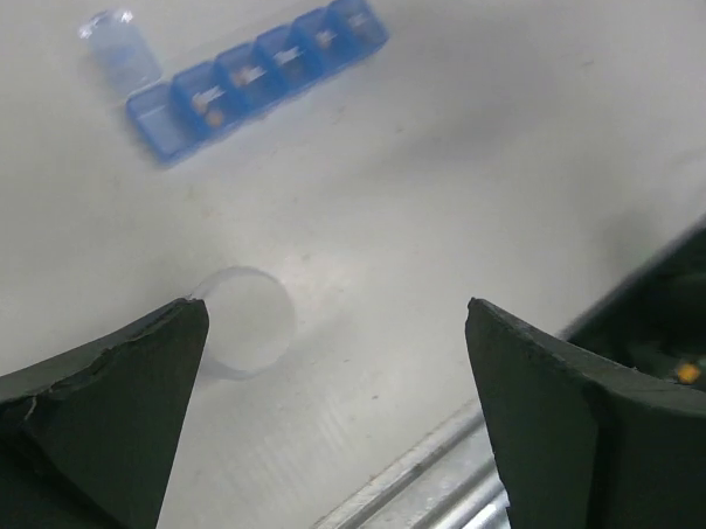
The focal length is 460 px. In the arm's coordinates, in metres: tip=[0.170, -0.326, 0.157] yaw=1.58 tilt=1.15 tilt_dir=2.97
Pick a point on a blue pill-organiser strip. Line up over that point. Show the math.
Blue pill-organiser strip: at (208, 99)
Going straight down, the gripper lands at: (294, 319)
Offset right in the image ≈ -0.037 m
Offset up in the image ≈ 0.127 m
Image right, in the arm's axes = (cos(yaw), sin(yaw)) = (cos(1.58), sin(1.58)) = (-0.009, 1.000)
Image up, in the arm's axes = (-sin(yaw), cos(yaw)) = (-1.000, -0.009)
Move = offset right · image right + offset up · image up = -0.037 · (-0.009, 1.000) + 0.127 · (-1.000, -0.009) = (-0.127, -0.038) m
New position = tip + move = (0.170, -0.326) + (-0.127, -0.038) = (0.043, -0.364) m
Distance to move = √((-0.127)² + (-0.038)²) = 0.133 m
Lined up already (within 0.02 m)? 0.133 ≥ 0.02, so no
